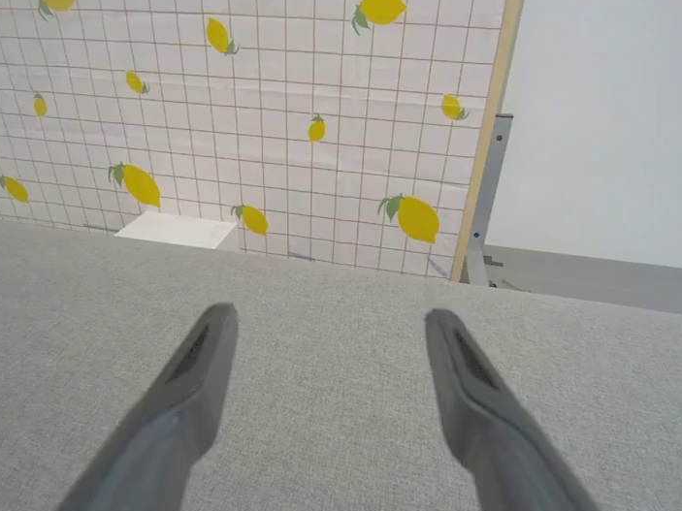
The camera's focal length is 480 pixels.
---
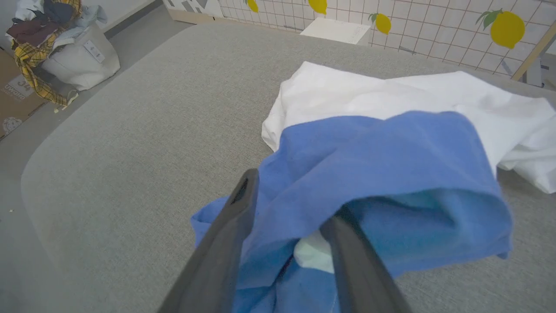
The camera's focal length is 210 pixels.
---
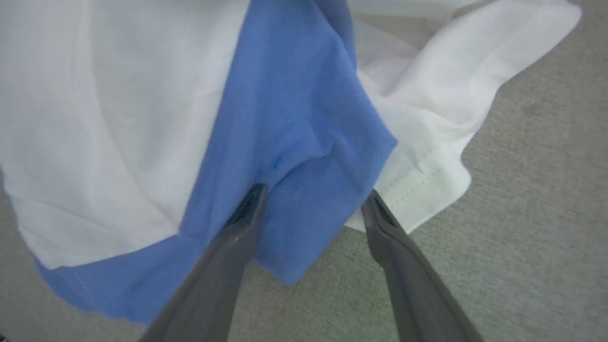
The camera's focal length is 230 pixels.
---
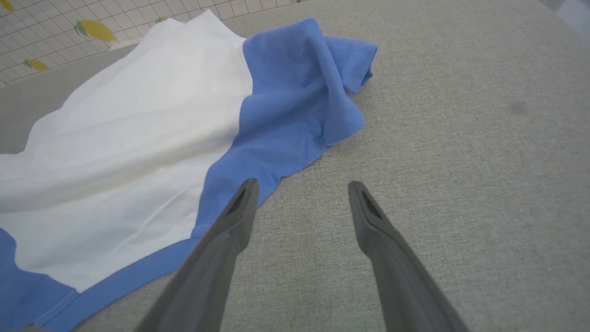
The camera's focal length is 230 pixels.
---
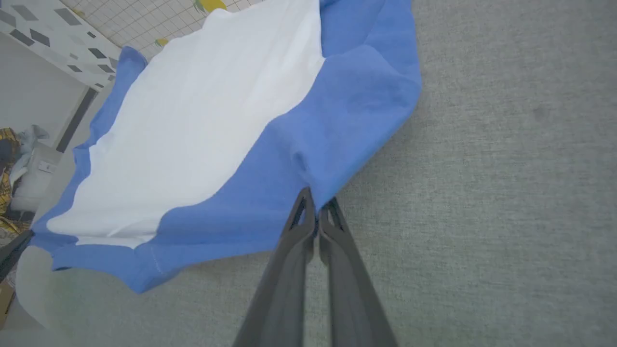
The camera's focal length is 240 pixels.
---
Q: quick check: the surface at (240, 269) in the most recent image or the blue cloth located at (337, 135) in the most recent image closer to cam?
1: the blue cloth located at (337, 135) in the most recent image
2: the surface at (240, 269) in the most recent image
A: 1
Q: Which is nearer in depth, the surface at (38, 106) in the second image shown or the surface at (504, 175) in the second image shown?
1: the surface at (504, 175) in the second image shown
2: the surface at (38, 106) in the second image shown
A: 1
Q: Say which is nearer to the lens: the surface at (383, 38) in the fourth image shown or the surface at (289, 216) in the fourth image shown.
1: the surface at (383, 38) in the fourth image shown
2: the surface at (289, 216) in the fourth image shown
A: 2
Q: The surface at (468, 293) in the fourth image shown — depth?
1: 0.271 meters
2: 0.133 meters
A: 2
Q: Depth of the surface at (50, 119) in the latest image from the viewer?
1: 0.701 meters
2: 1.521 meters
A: 2
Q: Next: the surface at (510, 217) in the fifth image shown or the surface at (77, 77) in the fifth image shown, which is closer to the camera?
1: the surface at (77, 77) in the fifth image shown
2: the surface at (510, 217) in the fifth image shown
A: 2
